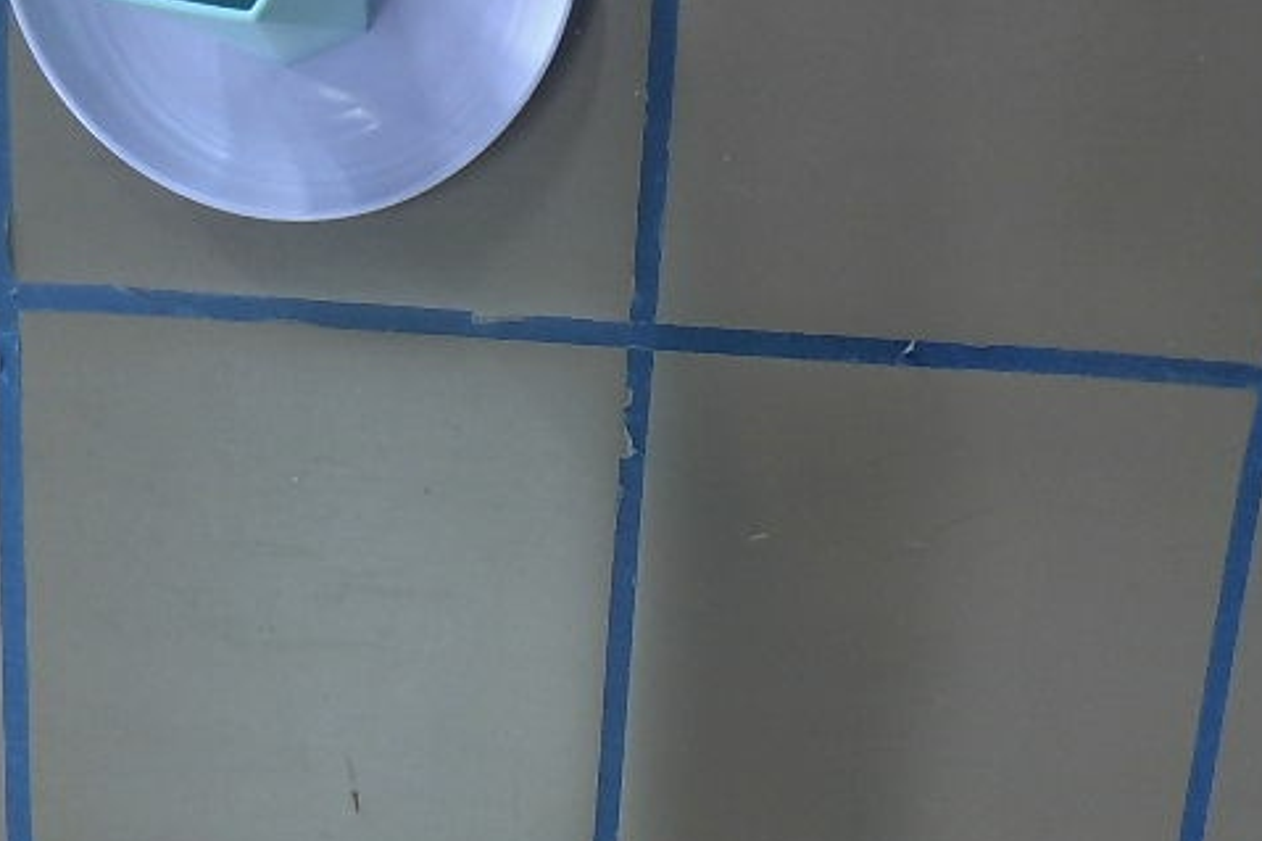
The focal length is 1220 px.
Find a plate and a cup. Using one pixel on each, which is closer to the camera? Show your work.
Plate: pixel (346, 133), depth ≈ 44.4 cm
Cup: pixel (283, 3), depth ≈ 35.9 cm
Depths: 35.9 < 44.4
Answer: cup
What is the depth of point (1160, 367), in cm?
46.5
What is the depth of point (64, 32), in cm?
42.5
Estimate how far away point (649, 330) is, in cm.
46.5
